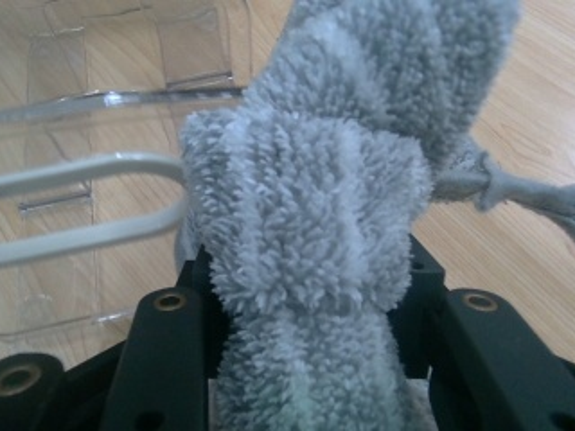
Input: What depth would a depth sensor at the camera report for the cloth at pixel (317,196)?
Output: 7.3 centimeters.
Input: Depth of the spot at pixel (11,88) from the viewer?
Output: 26.5 centimeters.
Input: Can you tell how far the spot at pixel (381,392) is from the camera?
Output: 7.1 centimeters.
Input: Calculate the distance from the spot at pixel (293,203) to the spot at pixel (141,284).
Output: 16.2 centimeters.
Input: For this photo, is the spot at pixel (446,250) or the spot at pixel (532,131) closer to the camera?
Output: The spot at pixel (446,250).
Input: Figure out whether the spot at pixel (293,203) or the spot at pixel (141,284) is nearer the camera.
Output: The spot at pixel (293,203).
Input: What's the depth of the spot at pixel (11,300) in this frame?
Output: 19.9 centimeters.
